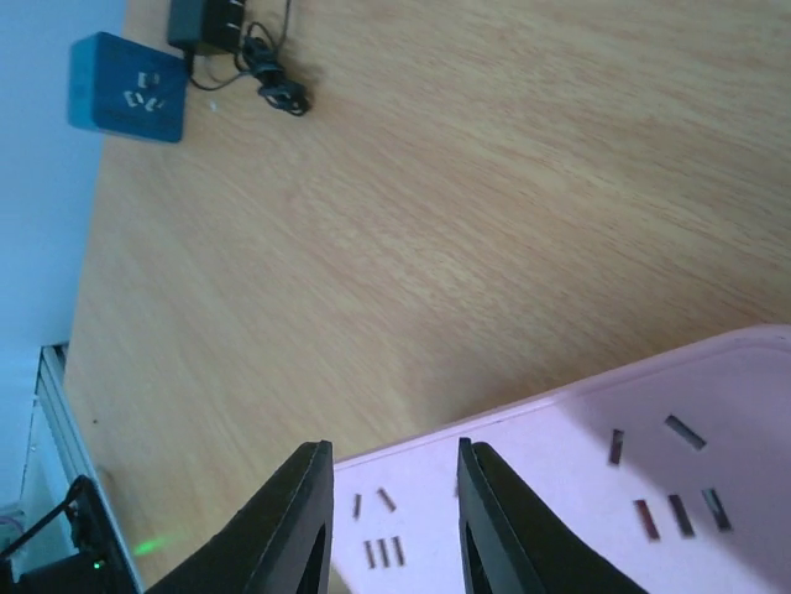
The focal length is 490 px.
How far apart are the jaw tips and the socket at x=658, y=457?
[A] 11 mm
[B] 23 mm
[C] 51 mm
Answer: C
